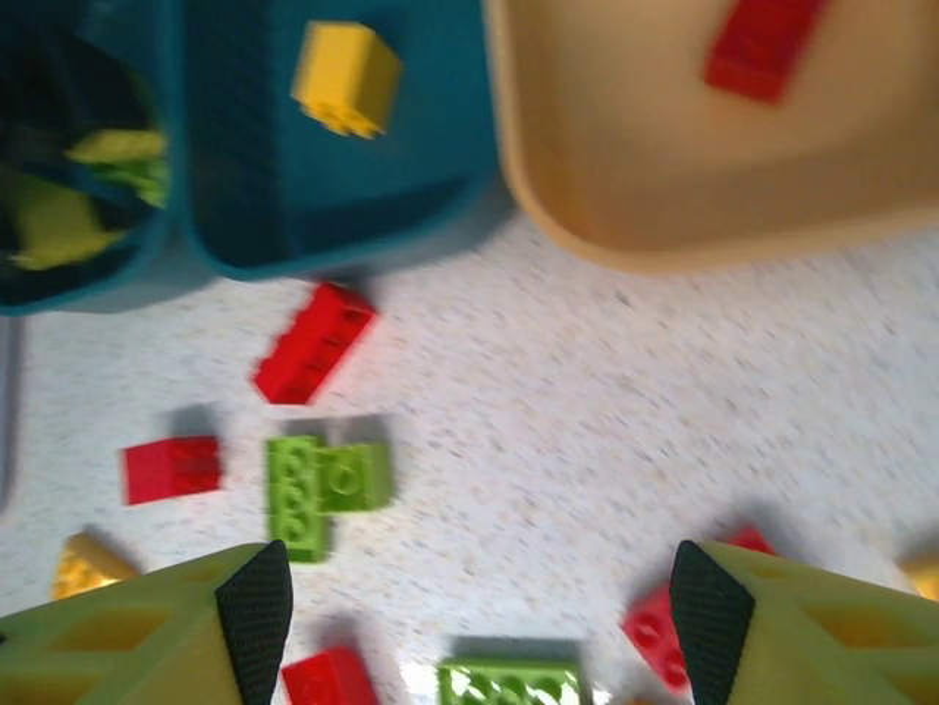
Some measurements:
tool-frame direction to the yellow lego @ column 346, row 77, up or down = up
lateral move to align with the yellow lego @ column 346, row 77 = left 6cm
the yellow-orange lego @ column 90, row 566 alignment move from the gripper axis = left 23cm and down 18cm
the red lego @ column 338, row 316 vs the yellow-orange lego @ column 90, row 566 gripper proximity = the red lego
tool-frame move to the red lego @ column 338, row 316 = left 6cm, down 3cm and forward 18cm
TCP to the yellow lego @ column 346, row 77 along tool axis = 23cm
